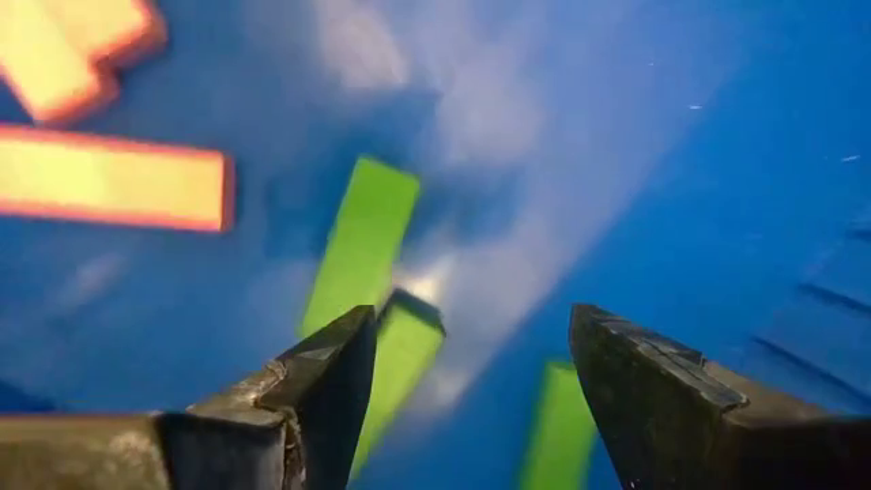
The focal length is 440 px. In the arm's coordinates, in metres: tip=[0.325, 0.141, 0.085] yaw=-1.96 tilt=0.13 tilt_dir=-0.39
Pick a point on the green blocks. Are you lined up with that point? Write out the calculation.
Green blocks: pixel (365, 242)
Going straight down, the gripper lands at: (463, 252)
Gap right in the image ≈ -0.039 m
Gap up in the image ≈ 0.008 m
Image right, in the arm's axes = (cos(yaw), sin(yaw)) = (cos(-1.96), sin(-1.96)) = (-0.379, -0.925)
Image up, in the arm's axes = (-sin(yaw), cos(yaw)) = (0.925, -0.379)
Move = gap right * image right + gap up * image up = -0.039 * (-0.379, -0.925) + 0.008 * (0.925, -0.379) = (0.022, 0.033) m
New position = tip + move = (0.325, 0.141) + (0.022, 0.033) = (0.347, 0.174) m
Distance to move = sqrt(0.022^2 + 0.033^2) = 0.040 m
Lined up (within 0.02 m)? 0.040 >= 0.02, so no
